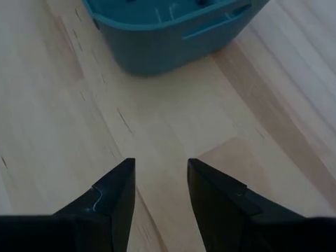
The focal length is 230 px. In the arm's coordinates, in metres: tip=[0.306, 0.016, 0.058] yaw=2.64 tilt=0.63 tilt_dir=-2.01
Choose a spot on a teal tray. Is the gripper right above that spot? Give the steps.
Teal tray: pixel (171, 28)
Where the gripper would land: (156, 175)
Offset right in the picture ≈ 0.007 m
Offset up in the picture ≈ 0.075 m
Picture right, in the arm's axes = (cos(yaw), sin(yaw)) = (cos(2.64), sin(2.64)) = (-0.877, 0.481)
Picture up, in the arm's axes = (-sin(yaw), cos(yaw)) = (-0.481, -0.877)
Move = offset right * picture right + offset up * picture up = 0.007 * (-0.877, 0.481) + 0.075 * (-0.481, -0.877) = (-0.042, -0.062) m
New position = tip + move = (0.306, 0.016) + (-0.042, -0.062) = (0.264, -0.046) m
Length of the move = sqrt((-0.042)^2 + (-0.062)^2) = 0.075 m
Lined up (within 0.02 m)? 0.075 >= 0.02, so no
